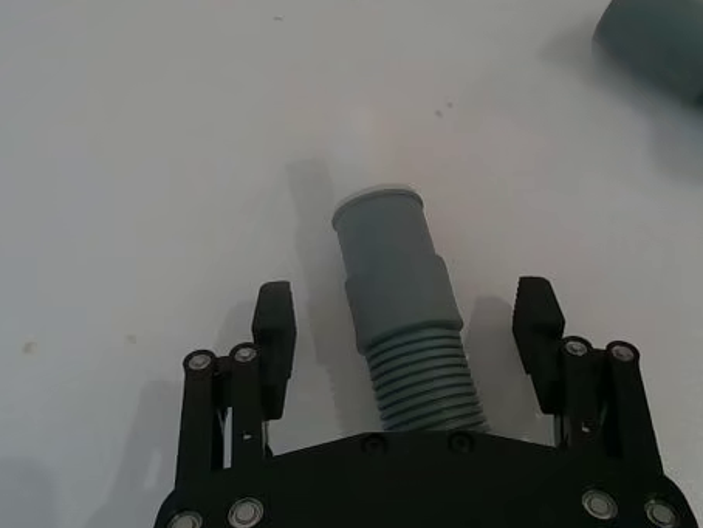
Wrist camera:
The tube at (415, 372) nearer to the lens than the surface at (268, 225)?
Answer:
yes
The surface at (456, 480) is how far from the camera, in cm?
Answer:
It's 8.8 centimetres away.
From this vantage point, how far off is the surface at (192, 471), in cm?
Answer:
Estimated at 10.3 centimetres.
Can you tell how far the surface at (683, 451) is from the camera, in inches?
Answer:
Estimated at 5.1 inches.
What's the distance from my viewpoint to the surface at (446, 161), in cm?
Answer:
About 15.6 centimetres from the camera.
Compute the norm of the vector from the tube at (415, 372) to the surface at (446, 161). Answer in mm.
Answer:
Just about 58 millimetres.
